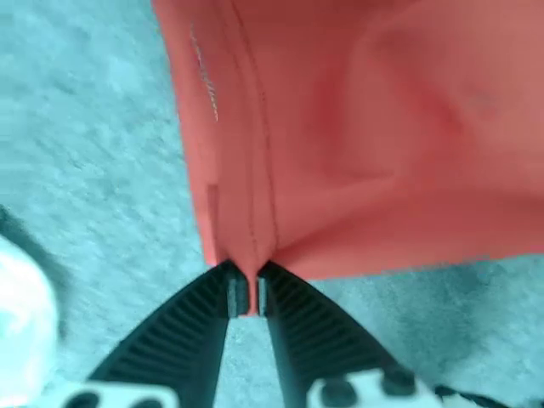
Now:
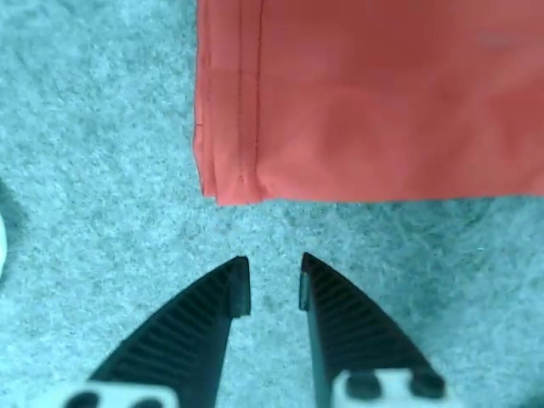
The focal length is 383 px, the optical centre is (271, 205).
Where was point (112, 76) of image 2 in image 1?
[116, 140]
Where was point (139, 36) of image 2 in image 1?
[131, 101]
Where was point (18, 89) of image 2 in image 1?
[44, 169]
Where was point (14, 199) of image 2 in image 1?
[55, 261]
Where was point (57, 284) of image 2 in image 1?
[109, 330]
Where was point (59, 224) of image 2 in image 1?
[100, 277]
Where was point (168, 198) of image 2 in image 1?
[188, 235]
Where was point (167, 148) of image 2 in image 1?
[177, 191]
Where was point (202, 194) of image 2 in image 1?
moved
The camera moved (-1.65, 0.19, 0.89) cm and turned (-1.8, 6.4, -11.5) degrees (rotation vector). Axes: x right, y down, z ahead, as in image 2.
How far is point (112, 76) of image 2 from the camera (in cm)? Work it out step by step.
In image 1: (116, 140)
Lens distortion: small
Without the rotation = (116, 140) rotated by (1.8, -6.4, 11.5) degrees = (81, 88)
Parallax in x = 81 - 112 = -31 px
Pixels from centre = 81 - 271 = -190 px
Depth = (focal length · move right - pixels from centre · move ahead) / parallax = (383 · (-1.65) - (-190) · 0.89) / (-31) = (-631.95 - (-169.1)) / (-31) = -462.85 / (-31) = 14.9 cm
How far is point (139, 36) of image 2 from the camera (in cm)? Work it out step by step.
In image 1: (131, 101)
Lens distortion: small
Without the rotation = (131, 101) rotated by (1.8, -6.4, 11.5) degrees = (105, 51)
Parallax in x = 105 - 139 = -34 px
Pixels from centre = 105 - 271 = -166 px
Depth = (focal length · move right - pixels from centre · move ahead) / parallax = (383 · (-1.65) - (-166) · 0.89) / (-34) = (-631.95 - (-147.74)) / (-34) = -484.21 / (-34) = 14.2 cm
